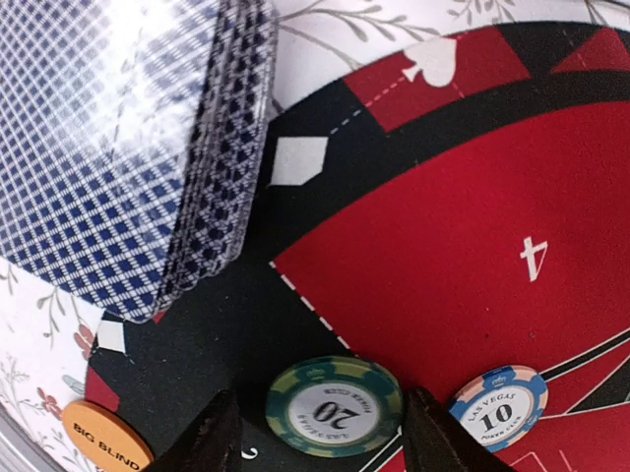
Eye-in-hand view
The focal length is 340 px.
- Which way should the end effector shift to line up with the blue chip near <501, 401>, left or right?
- I'd say right.
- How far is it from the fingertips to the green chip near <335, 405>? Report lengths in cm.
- I estimate 0.8 cm.
